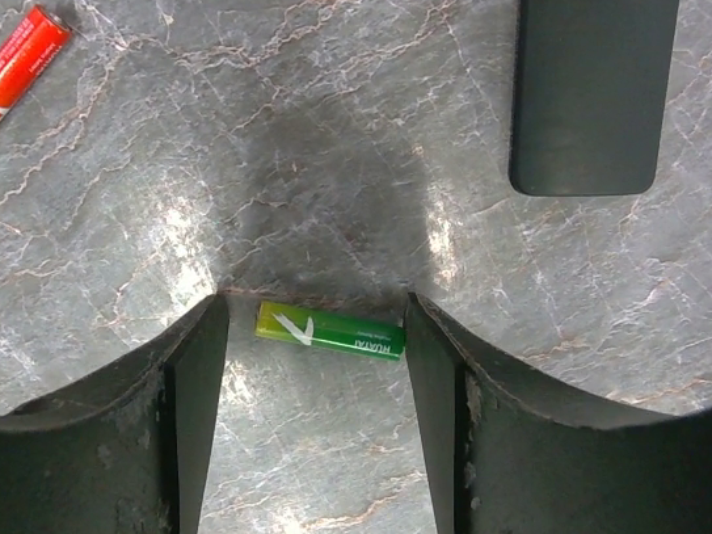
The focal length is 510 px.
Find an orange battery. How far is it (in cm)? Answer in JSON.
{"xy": [42, 34], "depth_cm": 12.6}
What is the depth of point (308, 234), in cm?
14.8
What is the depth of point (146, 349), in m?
0.10
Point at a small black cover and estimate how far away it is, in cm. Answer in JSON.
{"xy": [599, 25], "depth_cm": 12.9}
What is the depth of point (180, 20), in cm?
13.4
